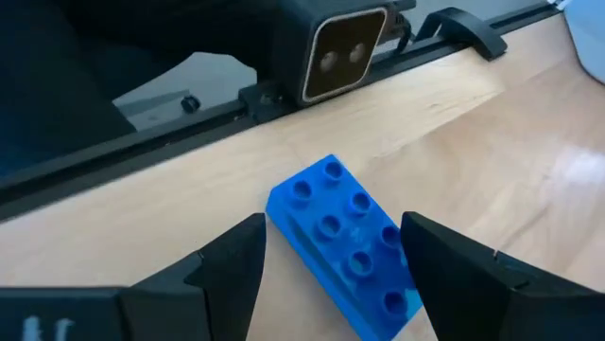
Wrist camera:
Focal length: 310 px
(1) Where along the depth axis is the blue brick seen at (x=345, y=247), counting from the camera? I need it in meters. Tell me briefly.
Solution: I'd estimate 0.116 m.
(2) Where along the depth axis is the point at (x=551, y=184), counting from the camera? I need it in meters. Tell me briefly.
Solution: I'd estimate 0.191 m.
(3) Where along the depth axis is the point at (x=10, y=187), counting from the camera? I need it in meters. Tell me briefly.
Solution: I'd estimate 0.121 m.
(4) Where along the depth axis is the point at (x=553, y=129), counting from the camera? I need it in meters. Tell me briefly.
Solution: I'd estimate 0.224 m.
(5) Where along the depth axis is the point at (x=90, y=200), counting from the camera? I need it in meters. Tell me briefly.
Solution: I'd estimate 0.126 m.
